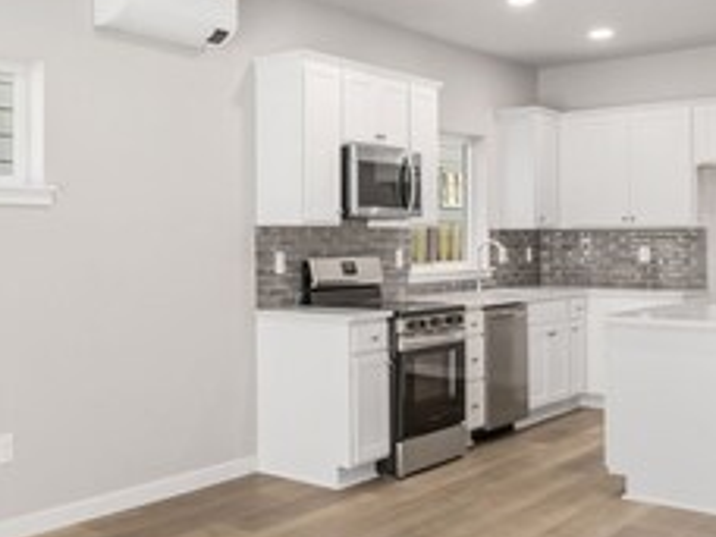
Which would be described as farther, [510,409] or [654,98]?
[654,98]

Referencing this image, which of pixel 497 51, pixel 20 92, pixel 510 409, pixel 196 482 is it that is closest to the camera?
pixel 20 92

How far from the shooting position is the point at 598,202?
7628mm

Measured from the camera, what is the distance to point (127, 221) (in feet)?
13.9

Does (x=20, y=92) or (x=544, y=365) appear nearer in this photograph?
(x=20, y=92)

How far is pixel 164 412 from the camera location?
4.48 meters

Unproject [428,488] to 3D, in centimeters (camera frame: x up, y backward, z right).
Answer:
(-110, -494, 31)

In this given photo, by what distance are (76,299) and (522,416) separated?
3453 mm

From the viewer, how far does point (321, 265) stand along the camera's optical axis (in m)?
5.40

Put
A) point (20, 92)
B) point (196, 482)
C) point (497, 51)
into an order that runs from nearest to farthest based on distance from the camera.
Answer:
point (20, 92) → point (196, 482) → point (497, 51)

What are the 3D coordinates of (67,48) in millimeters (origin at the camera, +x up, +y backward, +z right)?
(979, -3929, -1284)

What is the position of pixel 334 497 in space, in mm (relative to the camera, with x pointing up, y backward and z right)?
(-1109, -4664, -144)

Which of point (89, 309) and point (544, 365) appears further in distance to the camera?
point (544, 365)

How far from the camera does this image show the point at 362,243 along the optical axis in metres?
5.91

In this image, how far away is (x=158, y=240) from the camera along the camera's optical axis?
4425 millimetres

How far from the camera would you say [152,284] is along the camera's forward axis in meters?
4.39

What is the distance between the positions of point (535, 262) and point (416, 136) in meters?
2.60

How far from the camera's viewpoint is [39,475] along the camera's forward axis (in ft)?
12.5

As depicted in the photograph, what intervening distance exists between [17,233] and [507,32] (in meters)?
4.16

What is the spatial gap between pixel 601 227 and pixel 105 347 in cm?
465

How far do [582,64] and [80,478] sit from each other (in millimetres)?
5563

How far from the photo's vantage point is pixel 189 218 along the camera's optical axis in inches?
182

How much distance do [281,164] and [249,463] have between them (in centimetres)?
160
